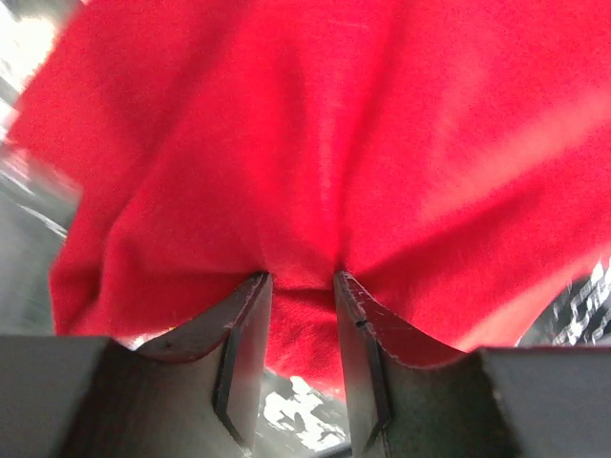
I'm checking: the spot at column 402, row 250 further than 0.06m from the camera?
yes
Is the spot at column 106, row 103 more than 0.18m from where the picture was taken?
no
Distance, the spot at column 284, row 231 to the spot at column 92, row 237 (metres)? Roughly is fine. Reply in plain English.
Estimated: 0.06m.
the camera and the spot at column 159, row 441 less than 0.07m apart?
yes
